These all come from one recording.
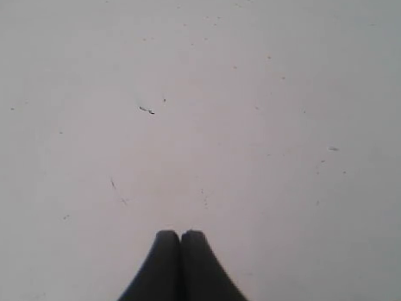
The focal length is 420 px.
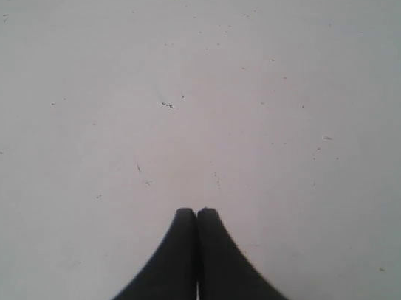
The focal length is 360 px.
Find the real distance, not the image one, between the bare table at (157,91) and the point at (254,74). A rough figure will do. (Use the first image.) 8 cm
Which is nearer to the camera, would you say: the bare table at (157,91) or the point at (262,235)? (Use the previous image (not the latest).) the point at (262,235)
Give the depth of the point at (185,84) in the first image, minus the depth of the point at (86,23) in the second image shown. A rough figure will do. -7 cm
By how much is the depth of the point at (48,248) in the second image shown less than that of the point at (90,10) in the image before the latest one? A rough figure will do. 17 cm
